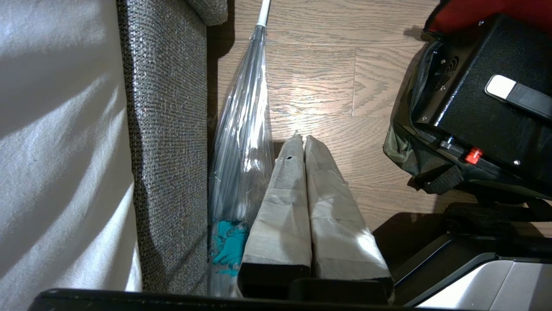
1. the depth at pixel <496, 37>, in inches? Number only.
15.8
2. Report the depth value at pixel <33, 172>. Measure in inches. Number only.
6.1
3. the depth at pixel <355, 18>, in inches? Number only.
22.5
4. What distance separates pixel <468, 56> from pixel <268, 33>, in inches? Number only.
14.2
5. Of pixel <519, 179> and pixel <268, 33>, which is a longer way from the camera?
pixel <268, 33>
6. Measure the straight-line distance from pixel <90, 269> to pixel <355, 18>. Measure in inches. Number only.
23.6
